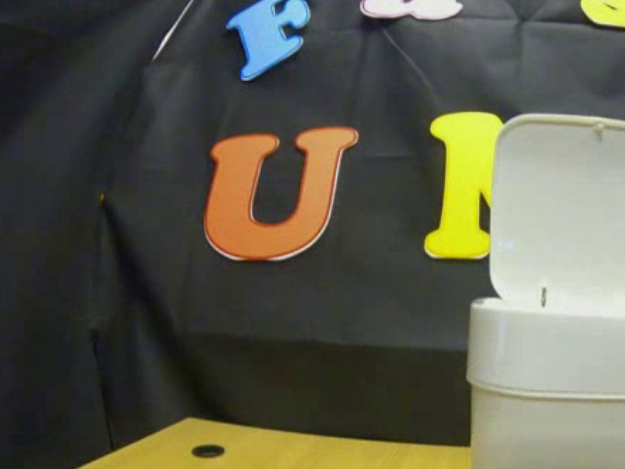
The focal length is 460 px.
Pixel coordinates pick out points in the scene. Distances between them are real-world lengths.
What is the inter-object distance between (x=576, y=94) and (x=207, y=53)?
788 mm

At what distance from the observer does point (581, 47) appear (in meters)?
0.691

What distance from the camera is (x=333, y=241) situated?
749 mm

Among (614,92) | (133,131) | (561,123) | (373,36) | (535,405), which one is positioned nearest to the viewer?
(535,405)

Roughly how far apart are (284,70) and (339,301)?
0.550 meters

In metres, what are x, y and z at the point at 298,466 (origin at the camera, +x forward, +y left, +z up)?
(0.528, 0.038, -0.337)

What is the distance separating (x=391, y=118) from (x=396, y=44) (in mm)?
195

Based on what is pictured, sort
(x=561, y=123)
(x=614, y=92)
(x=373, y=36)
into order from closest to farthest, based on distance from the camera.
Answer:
(x=561, y=123) → (x=614, y=92) → (x=373, y=36)

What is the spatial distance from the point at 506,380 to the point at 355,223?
1.907 ft

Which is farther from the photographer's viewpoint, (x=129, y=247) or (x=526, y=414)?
(x=129, y=247)

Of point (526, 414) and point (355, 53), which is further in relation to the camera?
point (355, 53)

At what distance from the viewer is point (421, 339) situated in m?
0.638

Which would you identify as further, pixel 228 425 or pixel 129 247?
pixel 129 247

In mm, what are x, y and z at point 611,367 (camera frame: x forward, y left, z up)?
(152, -125, -61)

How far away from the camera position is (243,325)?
75.7 centimetres

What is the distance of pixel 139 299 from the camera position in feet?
2.813

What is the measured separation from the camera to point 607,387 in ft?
0.496

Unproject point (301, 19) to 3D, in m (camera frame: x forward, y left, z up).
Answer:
(0.916, 0.074, 0.548)

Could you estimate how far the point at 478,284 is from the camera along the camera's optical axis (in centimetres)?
64.1

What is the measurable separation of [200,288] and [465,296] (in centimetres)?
46.6

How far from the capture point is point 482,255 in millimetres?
657

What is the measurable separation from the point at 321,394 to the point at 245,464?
0.611ft

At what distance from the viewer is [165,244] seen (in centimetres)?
85.8
